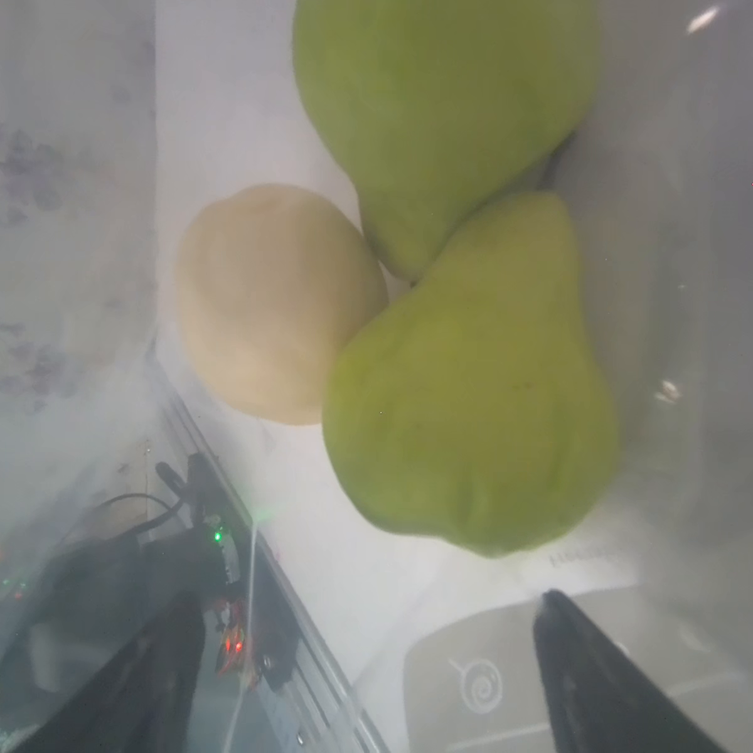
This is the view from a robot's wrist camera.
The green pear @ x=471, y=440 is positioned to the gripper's right.
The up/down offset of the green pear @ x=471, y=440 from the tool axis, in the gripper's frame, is 3.9 cm up.
